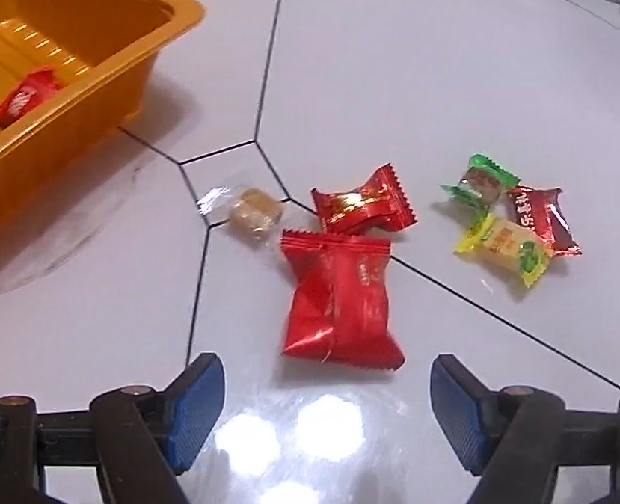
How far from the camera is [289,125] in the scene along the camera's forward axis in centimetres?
31.9

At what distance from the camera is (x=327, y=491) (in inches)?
8.31

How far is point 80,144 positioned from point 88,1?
0.321 ft

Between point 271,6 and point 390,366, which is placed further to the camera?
point 271,6

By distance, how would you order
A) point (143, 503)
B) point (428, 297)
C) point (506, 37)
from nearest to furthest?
point (143, 503) → point (428, 297) → point (506, 37)

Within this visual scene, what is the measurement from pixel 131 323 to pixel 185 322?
0.083 ft

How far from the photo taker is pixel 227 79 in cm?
33.5

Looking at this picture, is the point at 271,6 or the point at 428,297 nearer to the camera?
the point at 428,297

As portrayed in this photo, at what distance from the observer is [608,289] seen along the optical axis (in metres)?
0.280

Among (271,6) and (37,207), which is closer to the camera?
(37,207)

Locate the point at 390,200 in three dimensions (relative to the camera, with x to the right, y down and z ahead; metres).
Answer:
(0.040, -0.025, 0.271)

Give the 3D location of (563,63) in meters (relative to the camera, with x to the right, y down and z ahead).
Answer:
(0.202, -0.149, 0.393)

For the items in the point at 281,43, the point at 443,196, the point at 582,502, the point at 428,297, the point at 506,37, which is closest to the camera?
the point at 582,502

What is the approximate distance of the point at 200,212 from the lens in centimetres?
27.8

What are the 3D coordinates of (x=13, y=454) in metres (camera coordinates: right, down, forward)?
(-0.046, 0.032, 0.074)

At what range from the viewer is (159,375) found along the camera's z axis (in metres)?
0.230

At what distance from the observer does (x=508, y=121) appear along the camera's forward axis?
34.4 centimetres

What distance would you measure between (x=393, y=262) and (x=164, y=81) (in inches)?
7.13

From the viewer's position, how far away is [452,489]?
0.707ft

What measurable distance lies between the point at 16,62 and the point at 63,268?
17.2 centimetres

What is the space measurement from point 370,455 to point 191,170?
0.172 metres

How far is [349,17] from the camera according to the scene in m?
0.387

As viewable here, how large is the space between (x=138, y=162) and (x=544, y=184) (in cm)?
23.7
